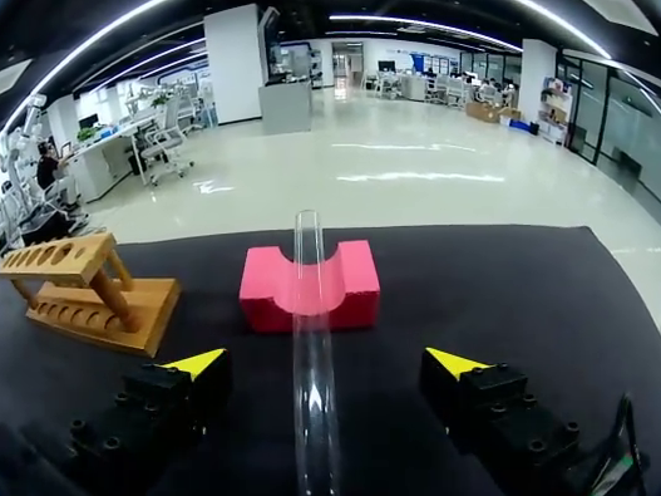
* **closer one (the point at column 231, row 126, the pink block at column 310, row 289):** The pink block at column 310, row 289.
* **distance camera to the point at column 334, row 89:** 17.3 feet.
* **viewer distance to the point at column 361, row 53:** 16.5 feet.
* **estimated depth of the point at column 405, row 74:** 17.1 feet.
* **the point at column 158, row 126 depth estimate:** 8.6 feet.
